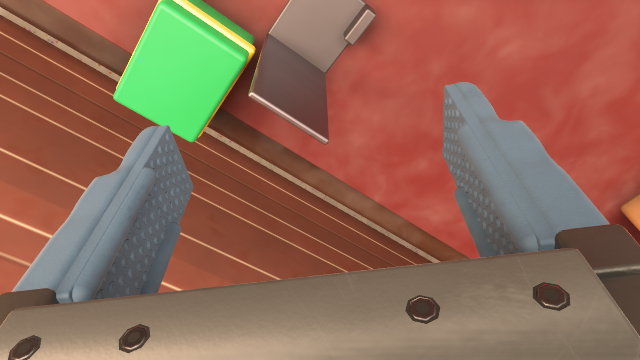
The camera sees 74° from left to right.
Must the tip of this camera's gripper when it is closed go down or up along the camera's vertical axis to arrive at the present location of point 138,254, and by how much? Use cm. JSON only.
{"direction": "down", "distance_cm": 3.5}

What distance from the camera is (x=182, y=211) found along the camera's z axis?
0.15 m

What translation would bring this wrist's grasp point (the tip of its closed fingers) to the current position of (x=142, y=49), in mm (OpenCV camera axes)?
(-123, -79, 150)

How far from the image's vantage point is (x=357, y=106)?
38.8 centimetres

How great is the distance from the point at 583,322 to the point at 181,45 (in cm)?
30.2

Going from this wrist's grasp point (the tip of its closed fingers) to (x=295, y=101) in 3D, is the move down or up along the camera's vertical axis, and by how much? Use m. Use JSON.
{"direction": "up", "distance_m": 0.038}

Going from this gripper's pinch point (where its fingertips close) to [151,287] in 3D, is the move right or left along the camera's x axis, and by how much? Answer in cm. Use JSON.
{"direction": "left", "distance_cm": 4.3}

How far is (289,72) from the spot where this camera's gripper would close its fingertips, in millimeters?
175

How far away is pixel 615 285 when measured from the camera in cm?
7.0

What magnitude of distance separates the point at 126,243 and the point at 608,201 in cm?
50.2

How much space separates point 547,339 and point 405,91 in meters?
0.34

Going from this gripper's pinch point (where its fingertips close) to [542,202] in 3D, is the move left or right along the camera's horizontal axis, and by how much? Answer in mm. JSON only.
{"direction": "right", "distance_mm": 50}

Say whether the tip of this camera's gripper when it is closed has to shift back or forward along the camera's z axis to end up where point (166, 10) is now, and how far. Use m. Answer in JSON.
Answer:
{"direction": "forward", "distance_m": 0.135}

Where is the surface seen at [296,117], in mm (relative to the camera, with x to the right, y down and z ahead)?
(-15, -40, 267)

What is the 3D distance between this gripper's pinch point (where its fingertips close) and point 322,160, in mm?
270

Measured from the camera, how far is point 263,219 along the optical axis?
115.6 centimetres

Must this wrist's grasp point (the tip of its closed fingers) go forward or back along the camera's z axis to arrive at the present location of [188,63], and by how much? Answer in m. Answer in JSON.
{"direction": "forward", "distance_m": 0.156}

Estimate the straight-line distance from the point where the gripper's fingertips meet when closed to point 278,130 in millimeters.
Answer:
254

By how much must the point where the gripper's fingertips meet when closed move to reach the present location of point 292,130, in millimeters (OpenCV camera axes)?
(-22, -32, 249)

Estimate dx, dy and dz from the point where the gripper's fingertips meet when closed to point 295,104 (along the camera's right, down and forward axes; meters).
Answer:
(-0.012, -0.035, 0.127)
